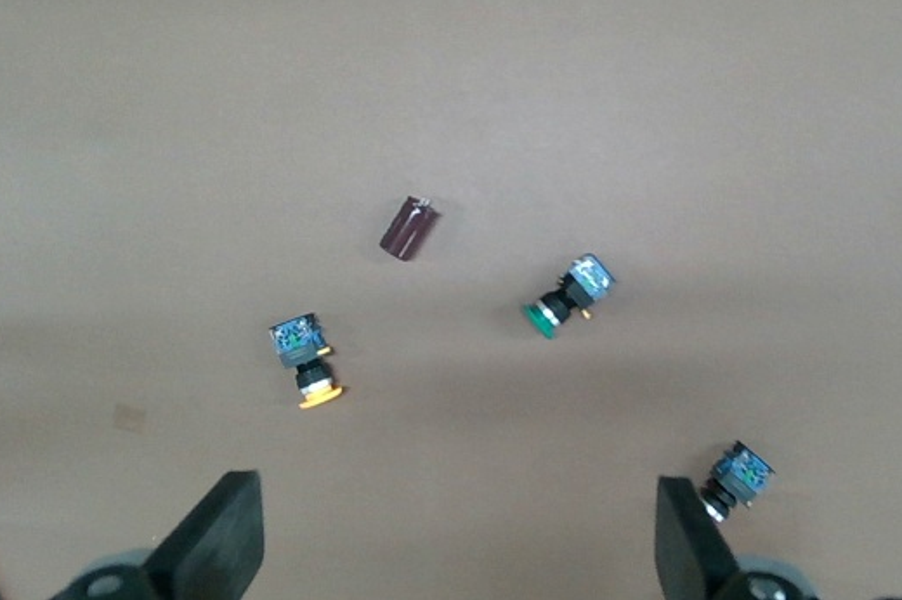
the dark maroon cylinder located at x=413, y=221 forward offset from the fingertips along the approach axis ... 420 mm
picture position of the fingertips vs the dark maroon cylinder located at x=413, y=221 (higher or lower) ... lower
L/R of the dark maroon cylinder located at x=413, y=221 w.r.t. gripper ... left
